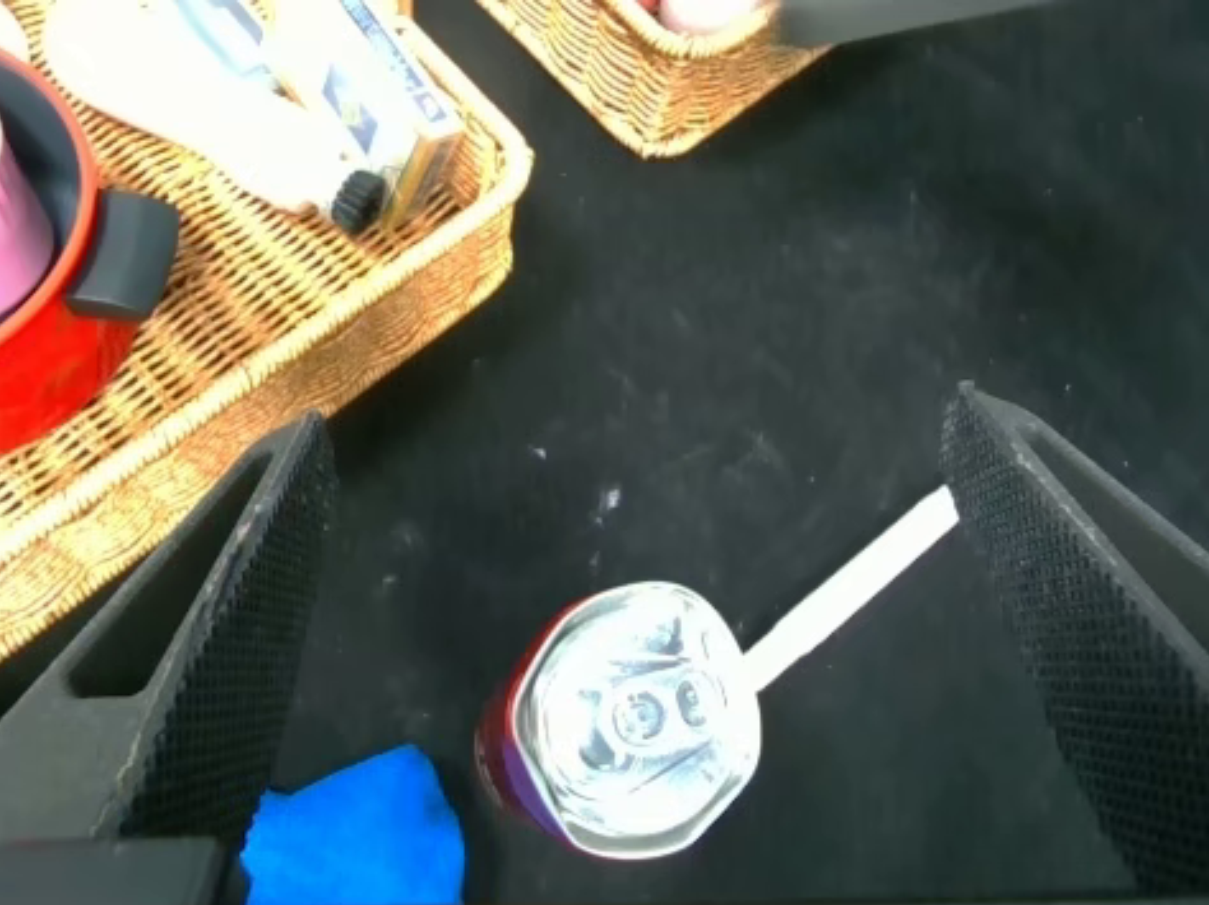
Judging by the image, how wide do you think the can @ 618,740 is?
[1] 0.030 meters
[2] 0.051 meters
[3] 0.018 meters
[2]
